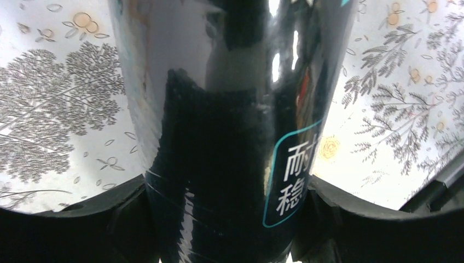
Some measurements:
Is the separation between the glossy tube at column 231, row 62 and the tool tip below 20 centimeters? Yes.
